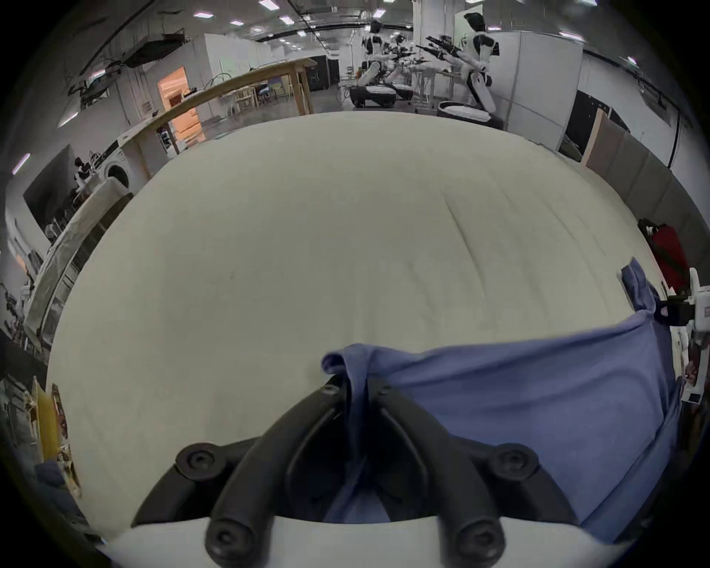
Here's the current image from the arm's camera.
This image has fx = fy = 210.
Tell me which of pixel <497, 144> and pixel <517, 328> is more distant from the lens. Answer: Pixel <497, 144>.
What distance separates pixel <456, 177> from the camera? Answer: 10.2 inches.
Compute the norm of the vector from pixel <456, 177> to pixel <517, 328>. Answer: 9.1 inches.
